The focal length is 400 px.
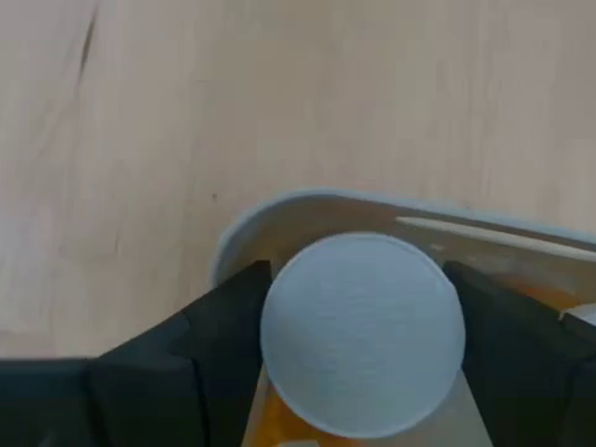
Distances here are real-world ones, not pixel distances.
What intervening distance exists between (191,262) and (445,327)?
0.363 feet

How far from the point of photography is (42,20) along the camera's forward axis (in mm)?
169

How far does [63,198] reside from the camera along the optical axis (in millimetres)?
169

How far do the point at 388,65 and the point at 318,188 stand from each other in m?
0.06

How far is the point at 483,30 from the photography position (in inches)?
6.07

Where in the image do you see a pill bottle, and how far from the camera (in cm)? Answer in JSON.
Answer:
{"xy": [363, 334], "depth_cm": 8.4}

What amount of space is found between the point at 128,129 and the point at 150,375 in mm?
138

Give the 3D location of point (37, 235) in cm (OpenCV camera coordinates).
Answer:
(-10.7, 0.5, 17.0)

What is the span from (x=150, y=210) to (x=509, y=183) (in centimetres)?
14.4

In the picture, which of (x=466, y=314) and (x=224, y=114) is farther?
(x=224, y=114)

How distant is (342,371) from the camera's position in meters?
0.08

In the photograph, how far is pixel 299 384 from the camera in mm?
85

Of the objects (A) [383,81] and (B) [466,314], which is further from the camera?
(A) [383,81]

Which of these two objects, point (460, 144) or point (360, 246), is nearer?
point (360, 246)

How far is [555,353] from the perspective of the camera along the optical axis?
6.1 cm

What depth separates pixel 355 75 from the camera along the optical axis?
0.16 m

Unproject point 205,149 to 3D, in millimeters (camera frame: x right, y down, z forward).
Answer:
(-37, -30, 164)

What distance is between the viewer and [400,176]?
158mm
